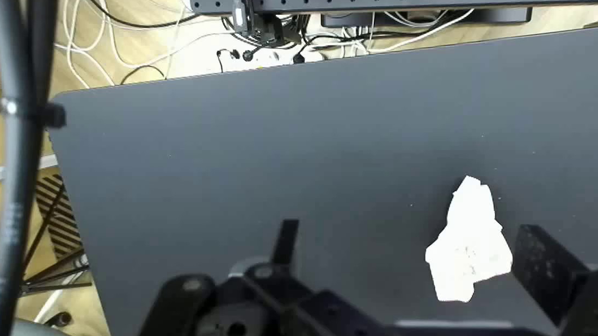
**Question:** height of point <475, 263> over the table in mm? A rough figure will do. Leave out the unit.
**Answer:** 41

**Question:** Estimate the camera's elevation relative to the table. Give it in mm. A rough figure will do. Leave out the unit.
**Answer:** 561

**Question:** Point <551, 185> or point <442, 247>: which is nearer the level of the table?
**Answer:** point <551, 185>

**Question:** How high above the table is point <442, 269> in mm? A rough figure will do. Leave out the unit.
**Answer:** 15

